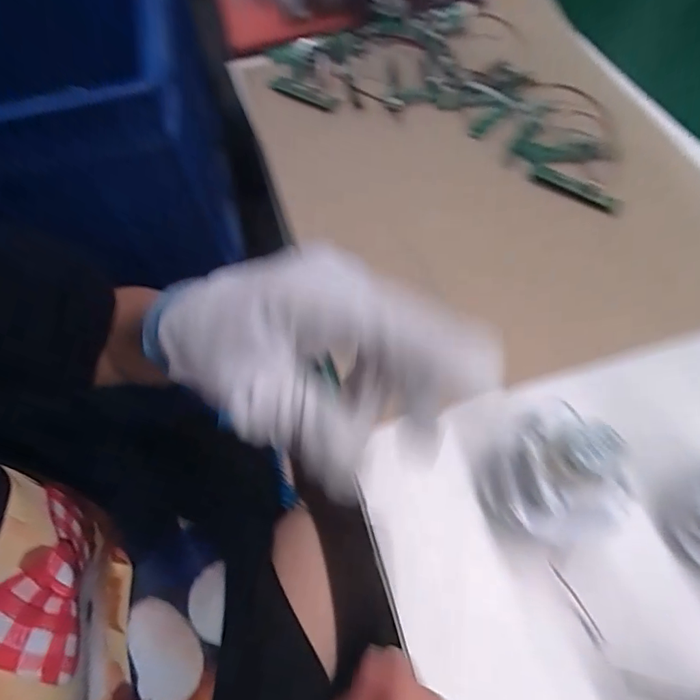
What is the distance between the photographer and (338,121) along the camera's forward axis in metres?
0.443

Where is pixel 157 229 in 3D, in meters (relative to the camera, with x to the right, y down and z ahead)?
(-0.165, -0.103, 0.371)

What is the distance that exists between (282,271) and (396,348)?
0.163ft

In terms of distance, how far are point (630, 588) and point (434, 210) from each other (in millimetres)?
358

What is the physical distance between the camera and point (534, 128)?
40.7cm

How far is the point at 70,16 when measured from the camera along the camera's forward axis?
29.8 centimetres

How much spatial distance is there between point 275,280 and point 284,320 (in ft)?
0.053

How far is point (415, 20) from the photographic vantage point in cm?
45.7

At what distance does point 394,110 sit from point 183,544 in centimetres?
43.9

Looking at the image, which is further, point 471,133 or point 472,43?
point 472,43

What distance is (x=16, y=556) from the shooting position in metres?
0.202

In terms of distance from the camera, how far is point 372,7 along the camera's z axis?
500 millimetres

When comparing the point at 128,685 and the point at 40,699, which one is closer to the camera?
the point at 40,699

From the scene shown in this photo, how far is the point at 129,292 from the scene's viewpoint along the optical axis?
1.016ft

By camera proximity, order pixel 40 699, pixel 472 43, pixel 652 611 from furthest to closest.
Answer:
1. pixel 472 43
2. pixel 652 611
3. pixel 40 699

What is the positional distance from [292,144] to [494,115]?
220mm

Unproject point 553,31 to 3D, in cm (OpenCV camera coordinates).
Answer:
(19.6, -30.6, 41.7)

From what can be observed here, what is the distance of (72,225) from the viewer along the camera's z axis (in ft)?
1.175

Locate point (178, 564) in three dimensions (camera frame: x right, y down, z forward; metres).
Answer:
(-0.131, 0.165, 0.332)

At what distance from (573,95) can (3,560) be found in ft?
1.734

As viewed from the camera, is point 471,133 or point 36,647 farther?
point 471,133

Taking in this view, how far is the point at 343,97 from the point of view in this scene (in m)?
0.439

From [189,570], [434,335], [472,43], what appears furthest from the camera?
[472,43]
